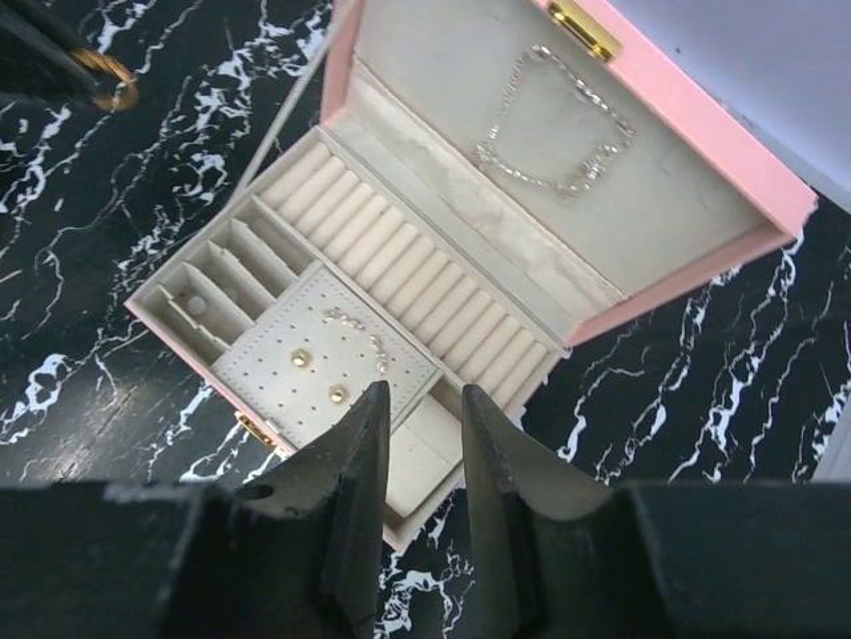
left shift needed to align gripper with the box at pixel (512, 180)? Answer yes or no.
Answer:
No.
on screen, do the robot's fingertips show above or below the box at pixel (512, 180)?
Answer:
Below.
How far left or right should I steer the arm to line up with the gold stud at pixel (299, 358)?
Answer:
8 cm left.
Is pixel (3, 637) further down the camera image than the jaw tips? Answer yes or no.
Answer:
Yes.
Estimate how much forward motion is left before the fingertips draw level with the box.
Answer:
18 cm.
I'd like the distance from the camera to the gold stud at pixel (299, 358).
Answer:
33 cm.
